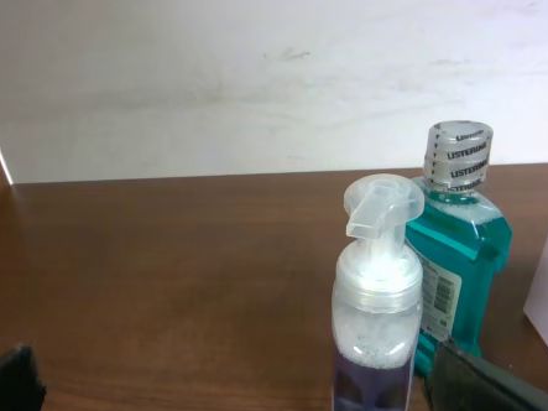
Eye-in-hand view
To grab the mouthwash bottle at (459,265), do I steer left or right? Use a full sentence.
For alignment with the mouthwash bottle at (459,265), the direction of travel is right.

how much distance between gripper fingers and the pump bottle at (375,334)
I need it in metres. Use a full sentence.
The gap from the gripper tips to the pump bottle at (375,334) is around 0.122 m.

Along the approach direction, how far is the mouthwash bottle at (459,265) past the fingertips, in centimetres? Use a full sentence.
Measured along the approach axis, the fingertips are short of the mouthwash bottle at (459,265) by 12.2 cm.

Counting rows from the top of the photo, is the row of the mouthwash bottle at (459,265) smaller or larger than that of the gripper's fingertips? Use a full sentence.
The row number is smaller for the mouthwash bottle at (459,265).

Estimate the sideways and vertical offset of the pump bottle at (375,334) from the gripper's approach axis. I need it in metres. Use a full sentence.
The in-plane displacement from the gripper axis to the pump bottle at (375,334) amounts to 0.067 m right and 0.062 m down.

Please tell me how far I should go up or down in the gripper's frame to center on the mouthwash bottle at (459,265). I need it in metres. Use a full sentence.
The gripper's vertical error to the mouthwash bottle at (459,265), expressed in its own frame, is 0.048 m down.

